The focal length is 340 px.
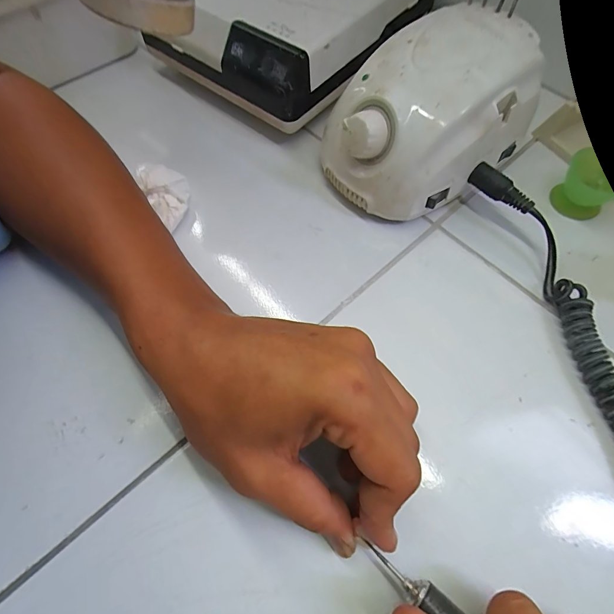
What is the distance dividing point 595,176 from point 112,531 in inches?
15.49

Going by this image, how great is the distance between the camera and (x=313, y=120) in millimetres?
296

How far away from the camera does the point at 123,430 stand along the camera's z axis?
0.663 feet

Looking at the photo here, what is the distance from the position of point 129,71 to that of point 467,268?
0.392m

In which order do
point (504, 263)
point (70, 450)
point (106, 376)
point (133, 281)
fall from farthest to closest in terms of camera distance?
1. point (504, 263)
2. point (106, 376)
3. point (70, 450)
4. point (133, 281)

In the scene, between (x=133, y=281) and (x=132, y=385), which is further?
(x=132, y=385)

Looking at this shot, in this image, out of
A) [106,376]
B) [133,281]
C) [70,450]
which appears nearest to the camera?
[133,281]

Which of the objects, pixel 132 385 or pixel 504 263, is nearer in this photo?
pixel 132 385

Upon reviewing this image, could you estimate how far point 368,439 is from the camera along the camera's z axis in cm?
13.2

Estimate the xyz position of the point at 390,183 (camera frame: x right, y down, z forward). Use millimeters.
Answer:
(56, -83, 229)

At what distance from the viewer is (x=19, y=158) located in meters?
0.205

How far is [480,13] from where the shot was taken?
228 millimetres

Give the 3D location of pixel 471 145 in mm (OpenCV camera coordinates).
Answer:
(105, -103, 219)

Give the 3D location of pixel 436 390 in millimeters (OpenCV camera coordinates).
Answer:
(78, 51, 206)

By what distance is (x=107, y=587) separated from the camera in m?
0.172

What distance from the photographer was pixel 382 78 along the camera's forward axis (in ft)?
0.726

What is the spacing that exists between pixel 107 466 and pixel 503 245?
0.300m

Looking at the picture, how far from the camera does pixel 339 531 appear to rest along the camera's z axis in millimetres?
158

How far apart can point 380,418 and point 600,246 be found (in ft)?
0.755

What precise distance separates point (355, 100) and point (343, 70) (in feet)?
0.251

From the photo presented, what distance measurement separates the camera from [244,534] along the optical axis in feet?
0.586

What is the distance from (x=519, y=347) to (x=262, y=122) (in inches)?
10.33

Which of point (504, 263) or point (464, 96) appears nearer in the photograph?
point (464, 96)
